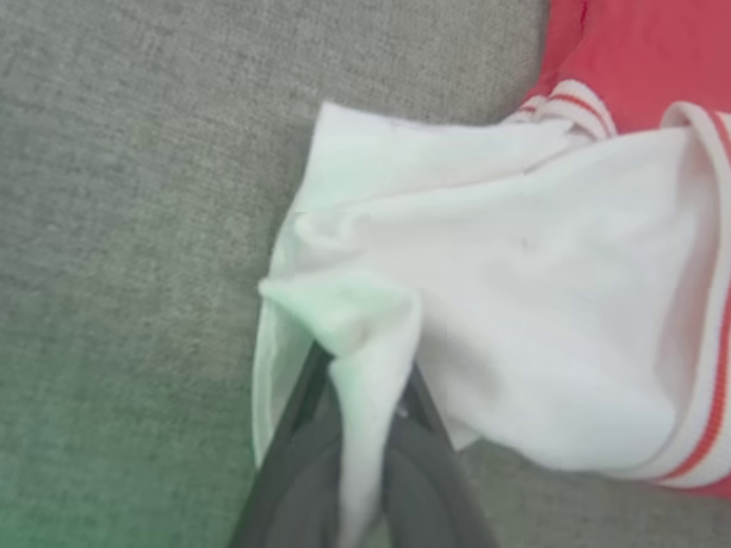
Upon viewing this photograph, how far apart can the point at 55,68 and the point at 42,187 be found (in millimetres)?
21

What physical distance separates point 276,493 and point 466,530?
0.02m

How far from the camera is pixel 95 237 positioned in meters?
0.09

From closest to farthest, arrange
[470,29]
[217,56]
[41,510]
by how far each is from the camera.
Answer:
[41,510] → [217,56] → [470,29]

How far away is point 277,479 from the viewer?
0.07 metres

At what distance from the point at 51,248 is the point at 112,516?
1.60 inches

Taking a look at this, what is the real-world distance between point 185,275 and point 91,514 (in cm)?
3.7

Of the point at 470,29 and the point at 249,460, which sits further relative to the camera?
the point at 470,29

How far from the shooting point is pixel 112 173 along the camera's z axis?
95 mm

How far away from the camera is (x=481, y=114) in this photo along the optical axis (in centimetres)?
12.8

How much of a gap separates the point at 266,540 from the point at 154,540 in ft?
0.11

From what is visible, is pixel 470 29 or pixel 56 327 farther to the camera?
pixel 470 29

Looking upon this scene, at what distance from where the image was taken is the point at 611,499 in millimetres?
123

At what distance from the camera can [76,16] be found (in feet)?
0.32

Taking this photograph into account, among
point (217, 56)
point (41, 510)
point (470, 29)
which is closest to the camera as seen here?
point (41, 510)

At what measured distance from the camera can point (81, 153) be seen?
0.306 ft

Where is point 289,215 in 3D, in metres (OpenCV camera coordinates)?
(-0.013, -0.010, 0.101)

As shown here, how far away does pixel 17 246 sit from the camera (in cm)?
8.7

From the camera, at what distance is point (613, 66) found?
0.466 feet

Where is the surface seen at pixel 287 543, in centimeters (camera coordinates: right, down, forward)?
(-0.8, 2.8, 6.3)

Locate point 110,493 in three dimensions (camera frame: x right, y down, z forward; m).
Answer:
(-0.037, 0.032, 0.086)

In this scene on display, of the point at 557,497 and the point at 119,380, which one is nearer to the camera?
the point at 119,380

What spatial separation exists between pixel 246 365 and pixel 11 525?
0.04 meters
